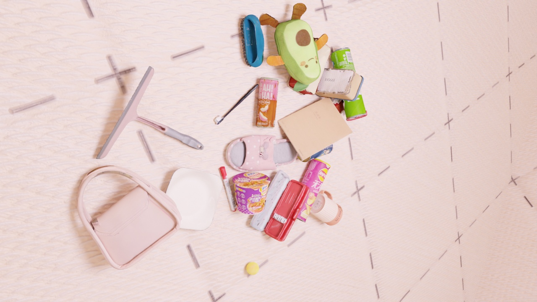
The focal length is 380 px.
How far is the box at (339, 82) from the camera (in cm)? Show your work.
Opposite edges: (318, 84), (362, 84)
True span across the view ≈ 14.1 cm
Span in pixels = 362 - 318 = 44 px
Distance from the camera = focal length * true span / span in pixels = 380 * 14.1 / 44 = 121.8 cm
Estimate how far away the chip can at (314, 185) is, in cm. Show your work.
Opposite edges: (322, 161), (297, 218)
True span across the view ≈ 21.4 cm
Span in pixels = sqrt((322 - 297)^2 + (218 - 161)^2) = 62 px
Distance from the camera = focal length * true span / span in pixels = 380 * 21.4 / 62 = 131.2 cm
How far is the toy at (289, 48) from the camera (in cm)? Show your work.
Opposite edges: (299, 3), (299, 91)
True span across the view ≈ 26.0 cm
Span in pixels = 91 - 3 = 88 px
Distance from the camera = focal length * true span / span in pixels = 380 * 26.0 / 88 = 112.3 cm
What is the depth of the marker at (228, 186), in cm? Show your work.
Opposite edges: (221, 166), (234, 211)
True span across the view ≈ 13.8 cm
Span in pixels = sqrt((234 - 221)^2 + (211 - 166)^2) = 47 px
Distance from the camera = focal length * true span / span in pixels = 380 * 13.8 / 47 = 111.6 cm
